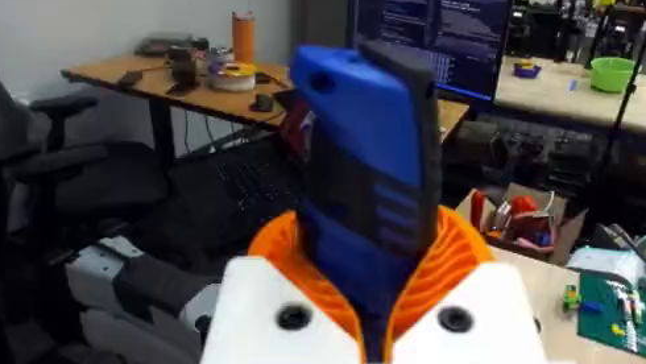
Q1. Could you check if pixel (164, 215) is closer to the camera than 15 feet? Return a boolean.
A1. True

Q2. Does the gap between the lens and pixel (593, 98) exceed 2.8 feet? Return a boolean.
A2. True

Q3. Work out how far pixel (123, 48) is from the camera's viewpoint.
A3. ~8.0 feet

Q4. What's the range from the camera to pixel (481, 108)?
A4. ~6.9 feet

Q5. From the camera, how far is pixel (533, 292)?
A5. ~2.5 feet

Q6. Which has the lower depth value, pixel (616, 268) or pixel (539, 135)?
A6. Pixel (616, 268)

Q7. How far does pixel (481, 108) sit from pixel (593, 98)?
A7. ~1.8 feet

